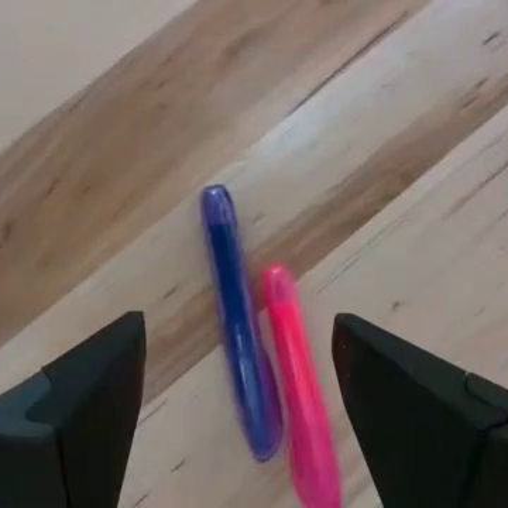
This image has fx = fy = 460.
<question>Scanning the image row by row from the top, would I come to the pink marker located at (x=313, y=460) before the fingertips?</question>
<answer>no</answer>
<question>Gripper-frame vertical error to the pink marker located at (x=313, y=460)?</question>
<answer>2.4 inches down</answer>
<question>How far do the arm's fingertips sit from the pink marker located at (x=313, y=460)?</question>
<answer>roughly 2.7 inches</answer>
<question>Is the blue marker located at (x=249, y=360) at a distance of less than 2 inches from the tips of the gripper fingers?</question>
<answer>yes</answer>
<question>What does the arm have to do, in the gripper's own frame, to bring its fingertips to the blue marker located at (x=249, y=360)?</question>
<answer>0.1 inches right / 1.0 inches down / 1.1 inches forward</answer>
